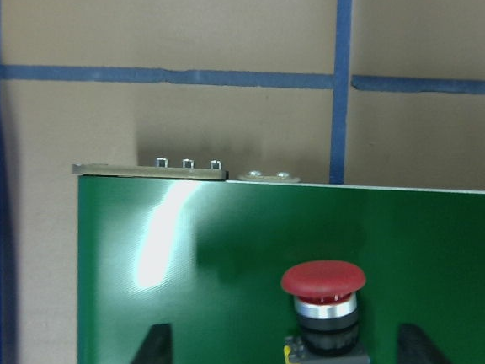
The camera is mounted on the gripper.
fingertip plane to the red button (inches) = 1.5
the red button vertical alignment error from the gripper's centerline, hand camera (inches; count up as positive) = +0.4
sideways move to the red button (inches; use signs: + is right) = +0.8
